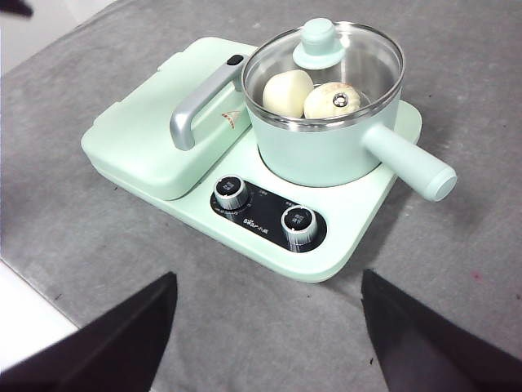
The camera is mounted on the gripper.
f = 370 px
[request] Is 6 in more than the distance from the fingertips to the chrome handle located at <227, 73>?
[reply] no
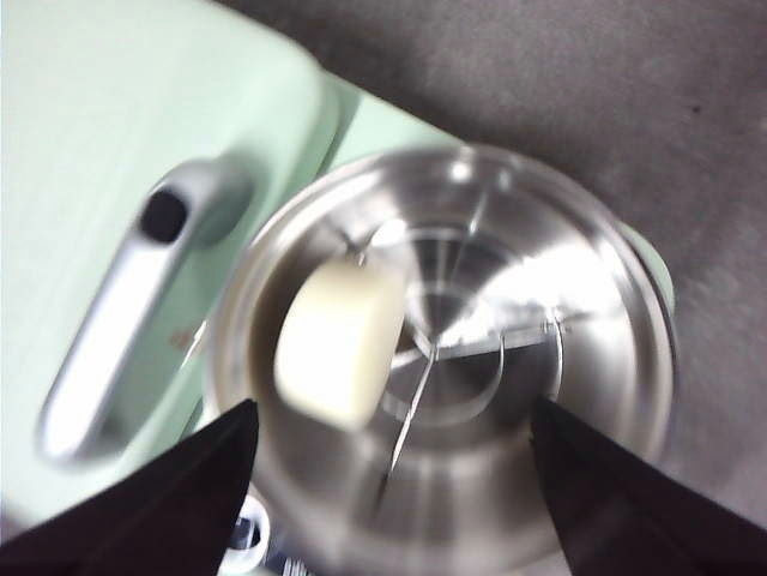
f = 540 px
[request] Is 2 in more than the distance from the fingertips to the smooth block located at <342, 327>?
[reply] no
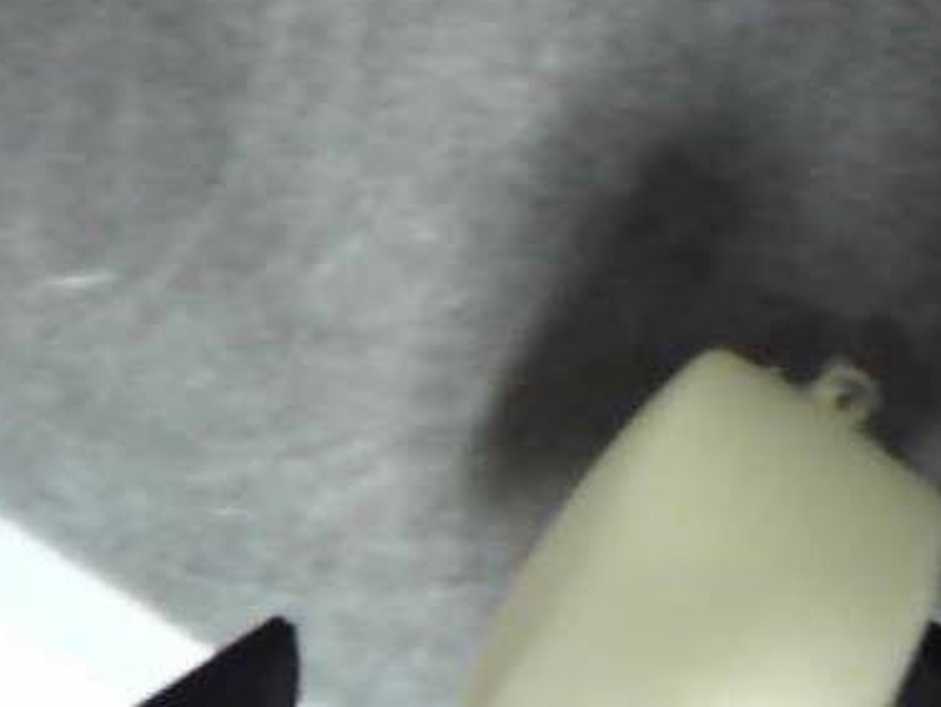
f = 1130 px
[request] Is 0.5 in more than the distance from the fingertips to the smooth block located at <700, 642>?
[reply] no
